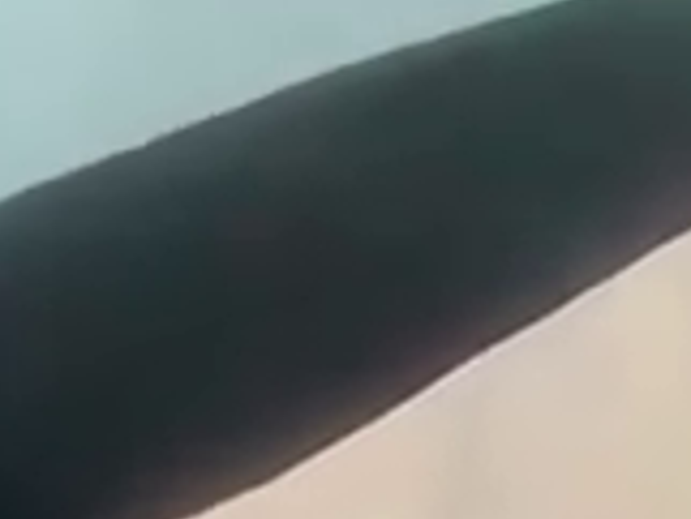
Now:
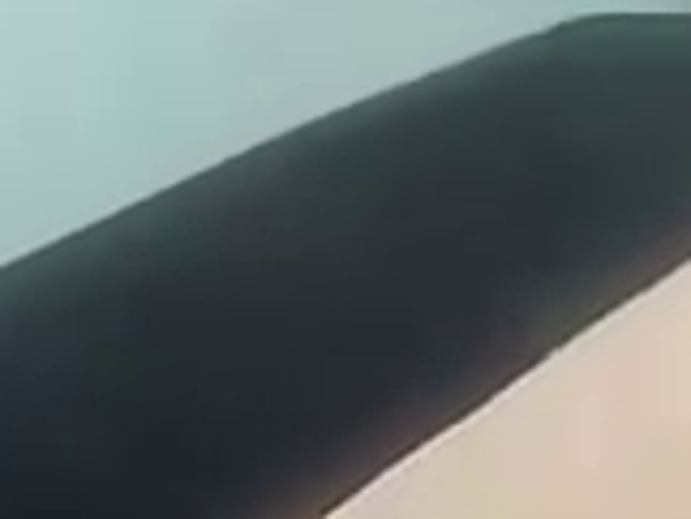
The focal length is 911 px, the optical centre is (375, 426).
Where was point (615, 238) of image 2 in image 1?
[666, 182]
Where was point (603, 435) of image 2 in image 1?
[658, 359]
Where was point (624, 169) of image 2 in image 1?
[673, 121]
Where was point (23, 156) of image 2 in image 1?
[64, 80]
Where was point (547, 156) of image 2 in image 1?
[596, 105]
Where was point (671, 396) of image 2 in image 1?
out of view
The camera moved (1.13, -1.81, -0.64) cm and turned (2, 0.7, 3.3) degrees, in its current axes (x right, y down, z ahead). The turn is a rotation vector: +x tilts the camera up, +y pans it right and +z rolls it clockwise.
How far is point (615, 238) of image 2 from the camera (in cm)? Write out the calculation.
Same point in image 1: (666, 182)
Lens distortion: too large to triangulate
Depth ≈ 39.4 cm
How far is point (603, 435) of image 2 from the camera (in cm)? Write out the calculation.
Same point in image 1: (658, 359)
Lens distortion: too large to triangulate
Depth ≈ 26.9 cm
